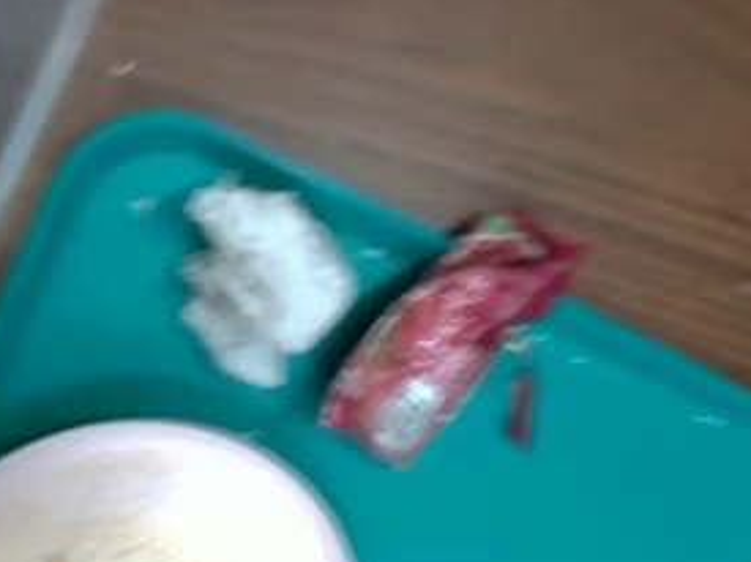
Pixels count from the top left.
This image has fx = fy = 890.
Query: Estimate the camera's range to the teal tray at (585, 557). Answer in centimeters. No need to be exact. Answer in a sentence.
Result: In this image, the depth of the teal tray at (585, 557) is roughly 44 centimeters.
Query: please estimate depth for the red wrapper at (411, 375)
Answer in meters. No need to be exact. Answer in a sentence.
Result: The distance from the camera to the red wrapper at (411, 375) is 0.38 meters.
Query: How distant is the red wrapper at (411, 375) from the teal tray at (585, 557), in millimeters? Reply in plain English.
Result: Straight-line distance, the teal tray at (585, 557) to the red wrapper at (411, 375): 141 millimeters.
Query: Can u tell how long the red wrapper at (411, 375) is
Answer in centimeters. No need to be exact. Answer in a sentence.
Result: The real-world length of the red wrapper at (411, 375) comes to approximately 12 centimeters.
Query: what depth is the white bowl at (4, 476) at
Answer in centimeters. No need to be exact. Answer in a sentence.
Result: The white bowl at (4, 476) has a depth from the camera of 34 centimeters.
